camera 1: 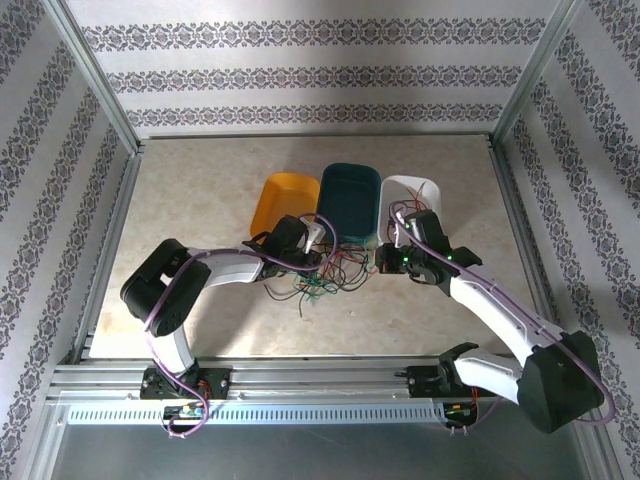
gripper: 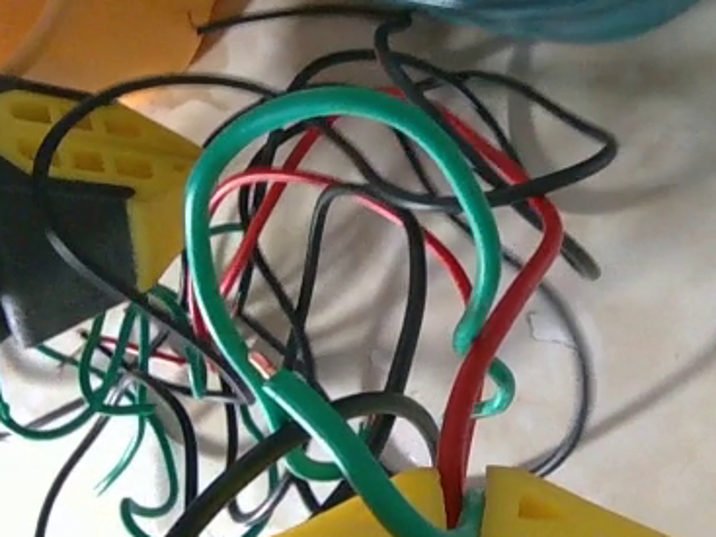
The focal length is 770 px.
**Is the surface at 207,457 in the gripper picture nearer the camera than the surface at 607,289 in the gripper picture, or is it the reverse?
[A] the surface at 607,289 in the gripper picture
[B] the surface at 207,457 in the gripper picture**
A

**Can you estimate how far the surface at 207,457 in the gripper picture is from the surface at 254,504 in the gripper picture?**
1.0 inches.

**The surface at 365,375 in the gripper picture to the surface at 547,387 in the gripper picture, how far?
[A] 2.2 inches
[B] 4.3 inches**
A

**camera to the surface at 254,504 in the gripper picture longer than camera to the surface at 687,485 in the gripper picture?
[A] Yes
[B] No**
A

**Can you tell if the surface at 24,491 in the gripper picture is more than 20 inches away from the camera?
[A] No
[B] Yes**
A

